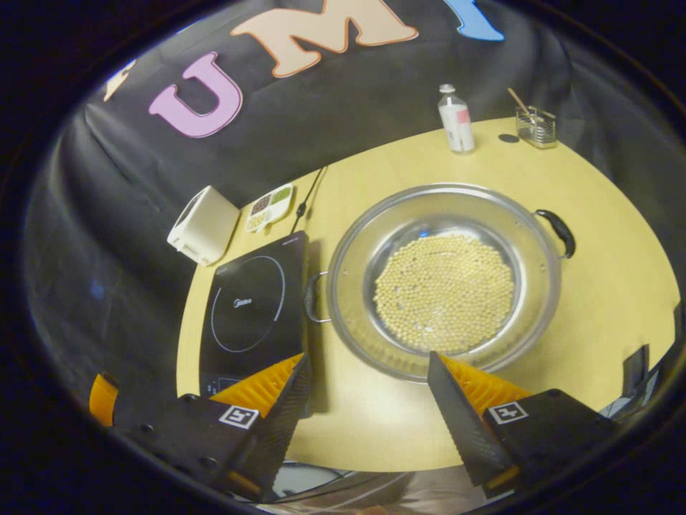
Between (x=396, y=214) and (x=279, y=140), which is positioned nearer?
(x=396, y=214)

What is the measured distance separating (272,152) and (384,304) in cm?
56.1

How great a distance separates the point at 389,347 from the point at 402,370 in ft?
0.147

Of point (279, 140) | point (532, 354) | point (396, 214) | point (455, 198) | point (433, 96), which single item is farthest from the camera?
point (279, 140)

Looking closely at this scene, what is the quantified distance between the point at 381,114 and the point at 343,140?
0.444ft

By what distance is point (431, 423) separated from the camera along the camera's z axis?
0.200 meters

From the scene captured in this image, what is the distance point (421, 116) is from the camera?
48.3 centimetres

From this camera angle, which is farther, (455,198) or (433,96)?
(433,96)

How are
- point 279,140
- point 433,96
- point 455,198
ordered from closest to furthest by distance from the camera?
point 455,198, point 433,96, point 279,140

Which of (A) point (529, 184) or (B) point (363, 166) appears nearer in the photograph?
(A) point (529, 184)

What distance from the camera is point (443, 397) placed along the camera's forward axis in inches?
3.82

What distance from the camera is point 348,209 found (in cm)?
47.1

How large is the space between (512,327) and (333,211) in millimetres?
417

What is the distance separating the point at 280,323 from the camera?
32.3 centimetres

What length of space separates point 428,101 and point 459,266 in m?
0.508

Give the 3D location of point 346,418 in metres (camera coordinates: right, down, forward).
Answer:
(-0.004, 0.260, 0.254)

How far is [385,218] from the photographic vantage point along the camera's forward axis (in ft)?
1.087

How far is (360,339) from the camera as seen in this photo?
0.837 feet

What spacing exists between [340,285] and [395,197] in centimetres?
16.5

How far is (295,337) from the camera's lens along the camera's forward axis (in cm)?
30.0

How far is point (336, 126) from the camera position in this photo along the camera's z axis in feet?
1.707

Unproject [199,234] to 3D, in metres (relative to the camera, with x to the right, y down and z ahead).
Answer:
(-0.404, -0.072, 0.547)

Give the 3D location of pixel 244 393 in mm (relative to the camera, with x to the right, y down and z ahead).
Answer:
(-51, 75, 87)
